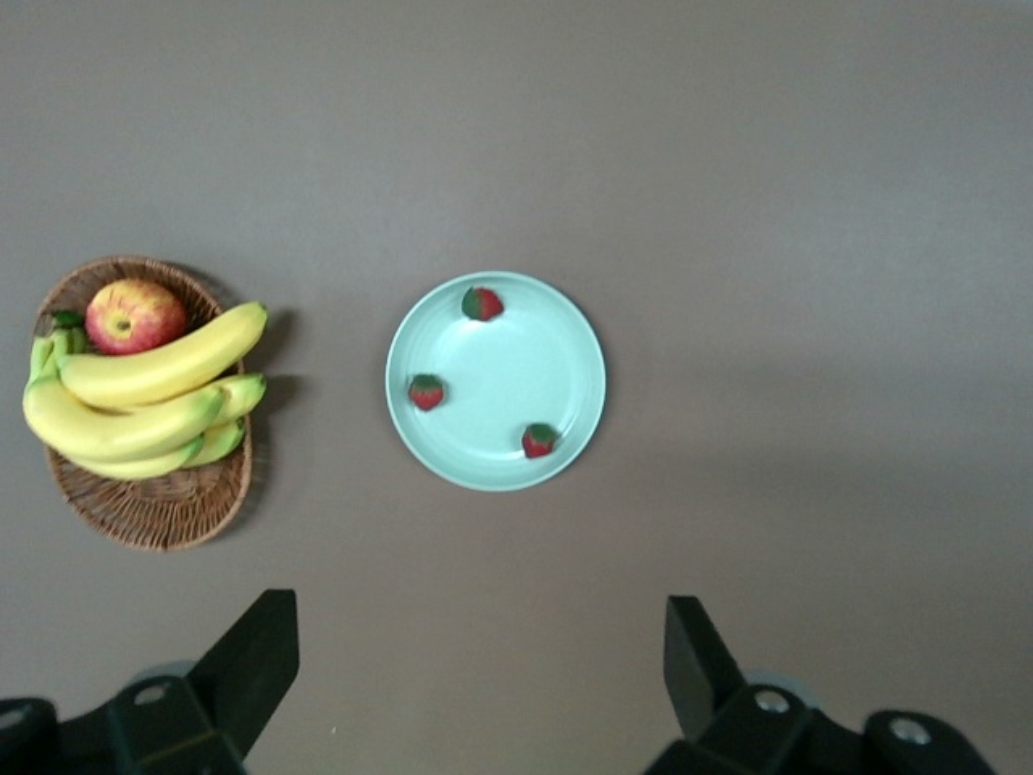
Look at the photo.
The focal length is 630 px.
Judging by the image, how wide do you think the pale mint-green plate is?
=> Approx. 19.7 centimeters.
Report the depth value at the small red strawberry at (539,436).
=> Approx. 56.8 centimeters.
